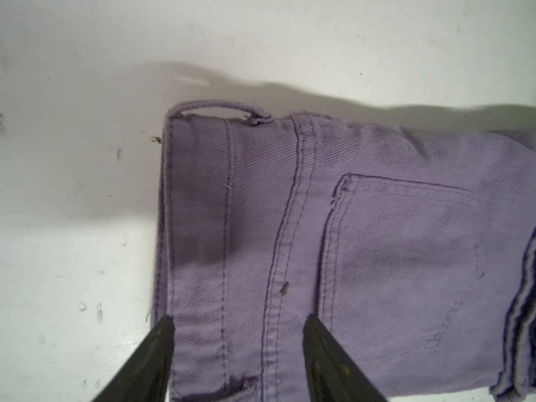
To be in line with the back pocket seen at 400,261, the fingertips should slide 4.1 inches to the right.
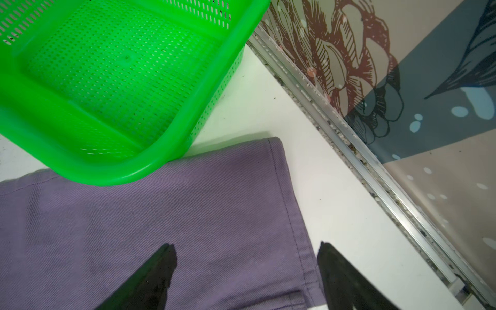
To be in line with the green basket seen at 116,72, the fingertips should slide 7.7 inches to the left.
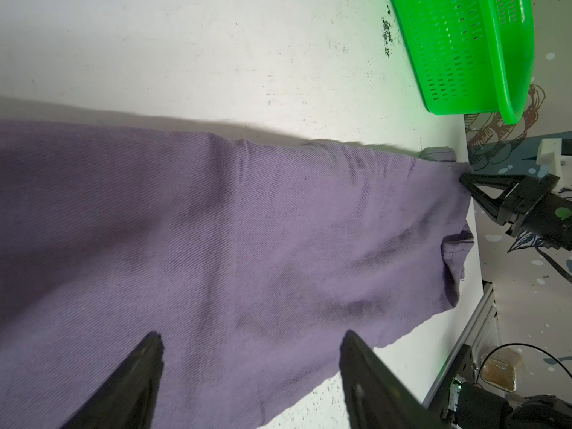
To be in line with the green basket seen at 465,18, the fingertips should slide 10.0 inches to the right.
